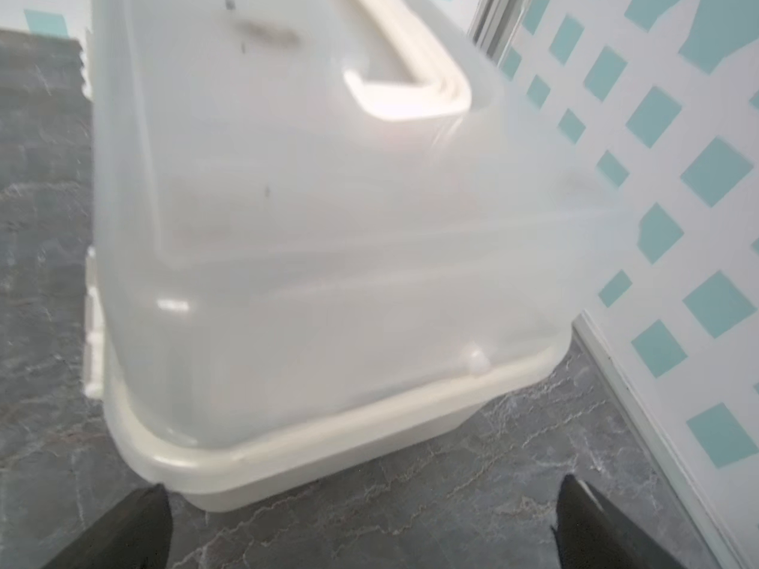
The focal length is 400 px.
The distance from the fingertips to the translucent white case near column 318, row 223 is 2.6 inches.
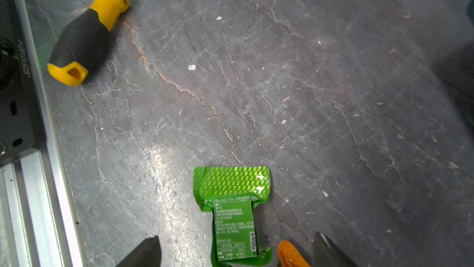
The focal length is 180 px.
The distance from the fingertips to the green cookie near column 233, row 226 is 1.9 inches.
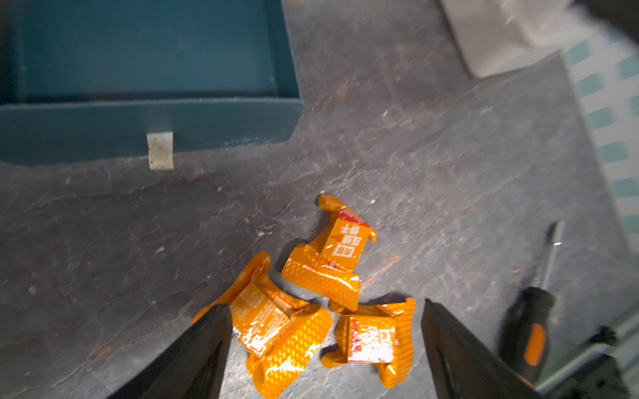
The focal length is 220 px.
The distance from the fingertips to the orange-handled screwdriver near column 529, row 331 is 10.7 inches.
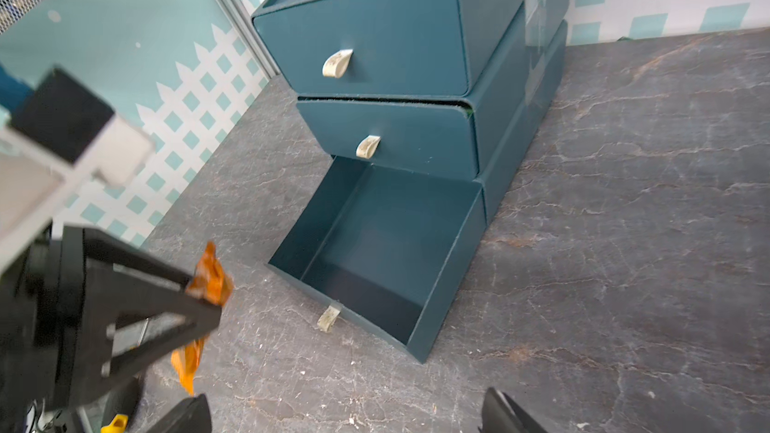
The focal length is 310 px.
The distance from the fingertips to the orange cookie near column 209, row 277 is 5.8 inches.
